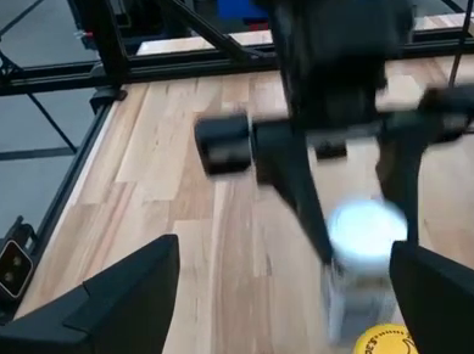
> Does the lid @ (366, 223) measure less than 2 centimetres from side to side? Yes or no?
no
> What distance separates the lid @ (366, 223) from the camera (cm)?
22.4 centimetres
